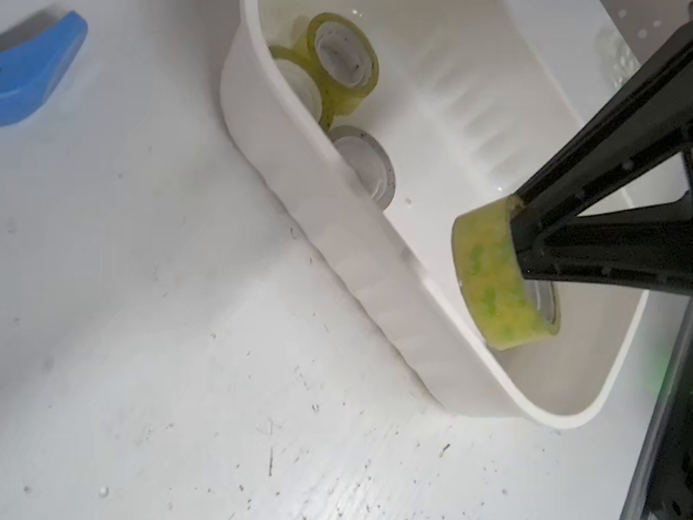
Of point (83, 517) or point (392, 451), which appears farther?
point (392, 451)

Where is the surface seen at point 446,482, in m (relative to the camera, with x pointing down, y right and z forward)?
(0.110, 0.052, 0.282)

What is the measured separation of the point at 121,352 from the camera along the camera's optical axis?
220mm

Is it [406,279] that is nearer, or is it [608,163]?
[608,163]

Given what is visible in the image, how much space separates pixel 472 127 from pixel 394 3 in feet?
0.267

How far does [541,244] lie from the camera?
0.156m

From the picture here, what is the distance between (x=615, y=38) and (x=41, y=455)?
54.8cm

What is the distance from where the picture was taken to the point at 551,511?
1.037ft

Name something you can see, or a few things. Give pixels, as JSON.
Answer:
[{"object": "yellowish transparent tape roll", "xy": [495, 277]}]

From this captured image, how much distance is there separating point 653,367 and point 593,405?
19.6 centimetres

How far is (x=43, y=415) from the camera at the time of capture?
0.654ft

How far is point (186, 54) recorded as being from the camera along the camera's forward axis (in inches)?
10.95

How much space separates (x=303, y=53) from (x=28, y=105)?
0.134 meters

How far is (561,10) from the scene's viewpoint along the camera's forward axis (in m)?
0.484

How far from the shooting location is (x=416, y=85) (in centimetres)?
35.2

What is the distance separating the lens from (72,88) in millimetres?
243

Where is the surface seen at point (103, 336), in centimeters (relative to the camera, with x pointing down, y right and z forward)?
(2.9, -9.5, 21.8)

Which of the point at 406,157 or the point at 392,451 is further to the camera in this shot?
the point at 406,157
